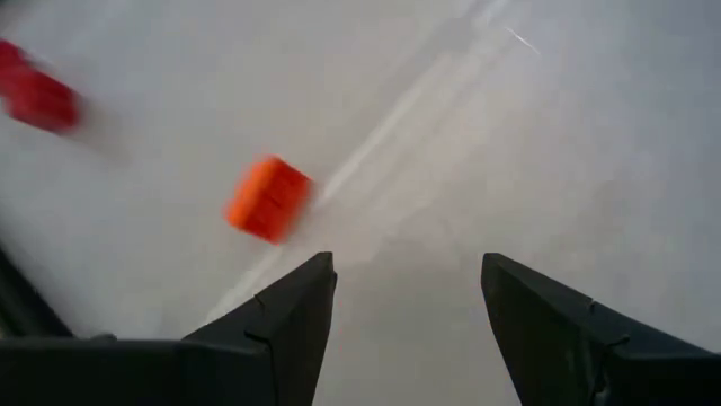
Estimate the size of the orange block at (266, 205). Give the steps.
Real size ~ 4.6 cm
Endpoints: (251, 234), (288, 165)
Apparent size = sqrt((288 - 251)**2 + (234 - 165)**2) = 78 px
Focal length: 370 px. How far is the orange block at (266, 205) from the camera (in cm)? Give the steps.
Depth = focal length * real size / apparent size = 370 * 4.6 / 78 = 21.8 cm
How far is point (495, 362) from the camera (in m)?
0.22
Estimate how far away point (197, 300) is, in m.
0.24
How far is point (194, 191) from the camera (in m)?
0.25
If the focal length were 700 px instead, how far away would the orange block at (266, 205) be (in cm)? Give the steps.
Depth = focal length * real size / apparent size = 700 * 4.6 / 78 = 41.3 cm
